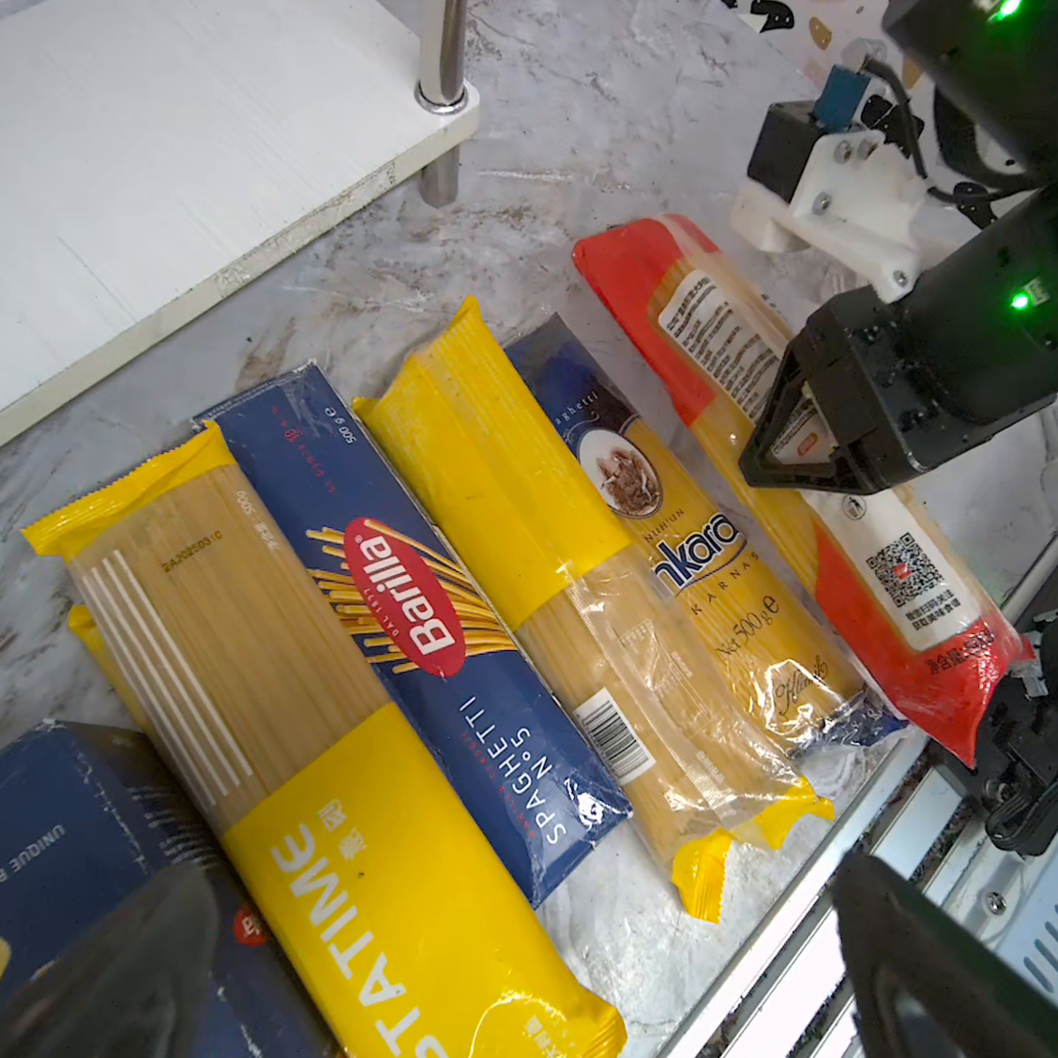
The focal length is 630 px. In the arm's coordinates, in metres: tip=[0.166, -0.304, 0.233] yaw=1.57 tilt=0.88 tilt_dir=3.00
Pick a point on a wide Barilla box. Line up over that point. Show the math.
Wide Barilla box: at (534, 784)
Spot straight below the gripper: (459, 846)
Offset right in the picture ≈ 0.032 m
Offset up in the picture ≈ 0.022 m
Picture right, in the arm's axes = (cos(yaw), sin(yaw)) = (cos(1.57), sin(1.57)) = (0.001, 1.000)
Picture up, in the arm's axes = (-sin(yaw), cos(yaw)) = (-1.000, 0.001)
Move = offset right × picture right + offset up × picture up = 0.032 × (0.001, 1.000) + 0.022 × (-1.000, 0.001) = (-0.022, 0.032) m
New position = tip + move = (0.166, -0.304) + (-0.022, 0.032) = (0.144, -0.272) m
Distance to move = √((-0.022)² + 0.032²) = 0.039 m
Lined up before the move (within 0.02 m)? 0.039 ≥ 0.02, so no
